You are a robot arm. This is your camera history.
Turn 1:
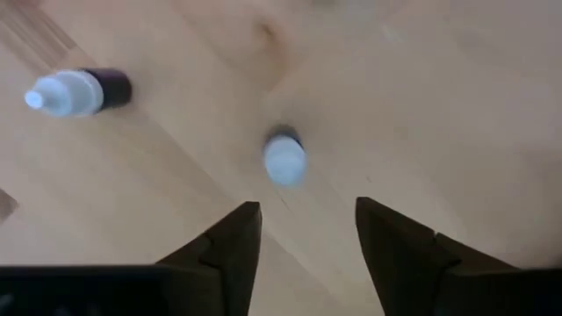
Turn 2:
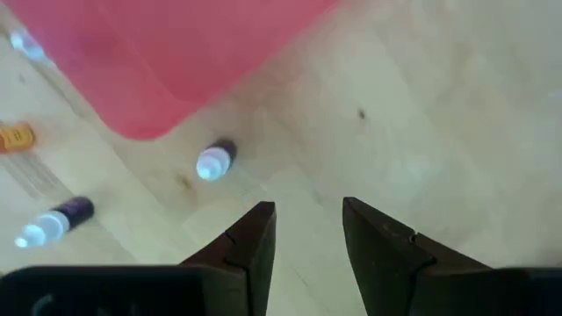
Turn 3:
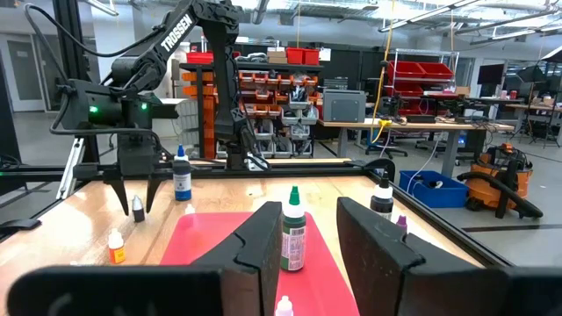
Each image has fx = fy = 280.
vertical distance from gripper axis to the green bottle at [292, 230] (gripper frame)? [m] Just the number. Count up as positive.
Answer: -0.164
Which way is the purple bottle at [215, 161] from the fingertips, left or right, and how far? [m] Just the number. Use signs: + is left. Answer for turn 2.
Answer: +0.048
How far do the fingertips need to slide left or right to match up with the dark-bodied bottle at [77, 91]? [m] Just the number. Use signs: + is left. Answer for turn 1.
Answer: +0.092
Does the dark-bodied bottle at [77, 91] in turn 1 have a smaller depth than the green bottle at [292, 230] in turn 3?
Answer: Yes
